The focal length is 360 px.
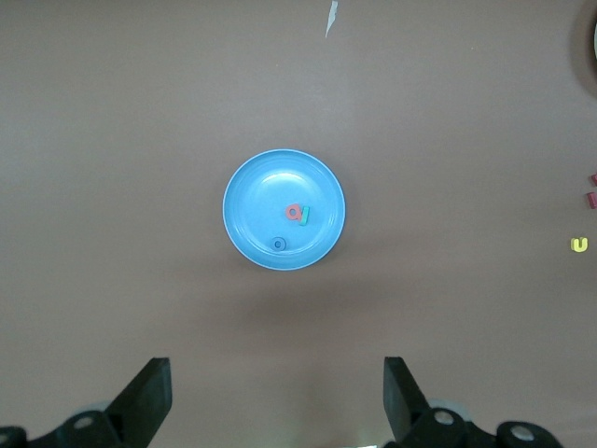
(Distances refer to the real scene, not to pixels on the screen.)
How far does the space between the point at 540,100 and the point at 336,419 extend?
2.162 feet

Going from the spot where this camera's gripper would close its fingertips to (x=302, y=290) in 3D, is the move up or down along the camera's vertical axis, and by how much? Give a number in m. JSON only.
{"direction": "down", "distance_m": 0.047}

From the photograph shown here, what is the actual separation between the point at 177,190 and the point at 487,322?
589 mm

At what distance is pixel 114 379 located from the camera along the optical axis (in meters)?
0.66

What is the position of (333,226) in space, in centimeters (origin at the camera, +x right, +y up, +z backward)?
(5.3, 0.3, -59.7)

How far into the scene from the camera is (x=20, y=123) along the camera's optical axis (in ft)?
1.91

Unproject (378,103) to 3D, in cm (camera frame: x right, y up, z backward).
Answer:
(12.3, 20.1, -57.9)

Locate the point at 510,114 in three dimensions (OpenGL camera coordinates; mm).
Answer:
(340, 185, -583)

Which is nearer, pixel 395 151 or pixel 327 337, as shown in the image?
pixel 395 151

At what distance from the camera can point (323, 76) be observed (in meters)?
0.57

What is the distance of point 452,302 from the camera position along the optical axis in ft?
2.09

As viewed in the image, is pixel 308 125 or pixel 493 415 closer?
pixel 308 125

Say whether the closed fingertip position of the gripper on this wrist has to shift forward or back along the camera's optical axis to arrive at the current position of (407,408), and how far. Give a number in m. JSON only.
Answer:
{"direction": "back", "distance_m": 0.049}

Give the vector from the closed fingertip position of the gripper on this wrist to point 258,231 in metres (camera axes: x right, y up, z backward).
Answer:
(-0.061, 0.057, -0.443)

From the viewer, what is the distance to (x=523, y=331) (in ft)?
2.13

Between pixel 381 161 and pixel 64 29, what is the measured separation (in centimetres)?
53.9

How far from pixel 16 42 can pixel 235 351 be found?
0.61 metres

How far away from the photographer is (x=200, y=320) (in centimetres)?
64.2

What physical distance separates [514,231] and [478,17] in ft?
1.15

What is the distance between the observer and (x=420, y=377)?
66.2 cm

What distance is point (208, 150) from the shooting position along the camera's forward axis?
591 millimetres

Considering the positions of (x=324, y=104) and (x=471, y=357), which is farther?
(x=471, y=357)

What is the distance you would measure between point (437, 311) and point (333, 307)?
0.611 ft

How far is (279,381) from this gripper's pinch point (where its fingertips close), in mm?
545

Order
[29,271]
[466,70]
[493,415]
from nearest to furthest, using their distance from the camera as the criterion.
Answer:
[466,70] → [29,271] → [493,415]

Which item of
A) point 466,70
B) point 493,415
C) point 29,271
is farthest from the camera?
point 493,415

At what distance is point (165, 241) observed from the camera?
24.28 inches
